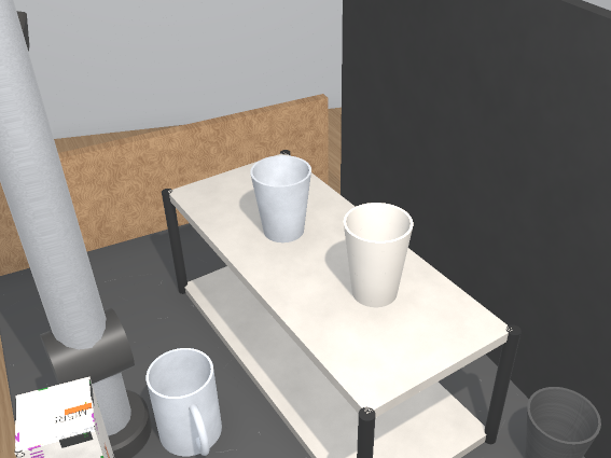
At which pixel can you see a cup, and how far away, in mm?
(563, 424), 824 mm

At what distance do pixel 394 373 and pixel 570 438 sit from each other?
289 mm

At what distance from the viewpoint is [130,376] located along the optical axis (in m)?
0.952

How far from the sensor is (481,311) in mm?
764

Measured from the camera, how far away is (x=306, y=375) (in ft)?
3.044

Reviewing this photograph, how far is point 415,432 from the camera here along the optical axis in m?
0.847

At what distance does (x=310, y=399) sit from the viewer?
89.4 cm

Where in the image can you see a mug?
(189, 408)

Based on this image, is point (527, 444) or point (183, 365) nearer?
point (527, 444)

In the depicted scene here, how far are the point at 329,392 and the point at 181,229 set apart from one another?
48.0 cm

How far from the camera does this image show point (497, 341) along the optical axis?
28.76 inches

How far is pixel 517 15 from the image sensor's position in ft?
2.599

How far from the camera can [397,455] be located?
2.694 ft

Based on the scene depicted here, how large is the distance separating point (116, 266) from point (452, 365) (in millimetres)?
663

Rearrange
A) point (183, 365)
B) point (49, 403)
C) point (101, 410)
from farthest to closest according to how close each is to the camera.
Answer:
1. point (183, 365)
2. point (101, 410)
3. point (49, 403)

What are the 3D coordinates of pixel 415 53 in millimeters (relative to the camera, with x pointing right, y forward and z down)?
(167, 1011, -267)

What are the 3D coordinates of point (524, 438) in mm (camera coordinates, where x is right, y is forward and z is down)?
(280, 853, 268)

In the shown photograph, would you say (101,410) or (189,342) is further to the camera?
(189,342)

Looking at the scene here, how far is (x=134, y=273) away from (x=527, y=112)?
684 mm
